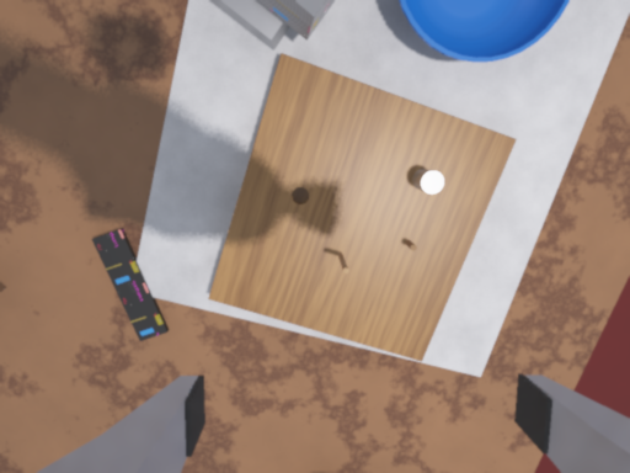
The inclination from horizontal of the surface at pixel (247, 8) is 0°.
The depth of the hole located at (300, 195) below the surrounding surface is 9 millimetres.
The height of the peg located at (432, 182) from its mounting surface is 24 millimetres.
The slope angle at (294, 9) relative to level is 78°.
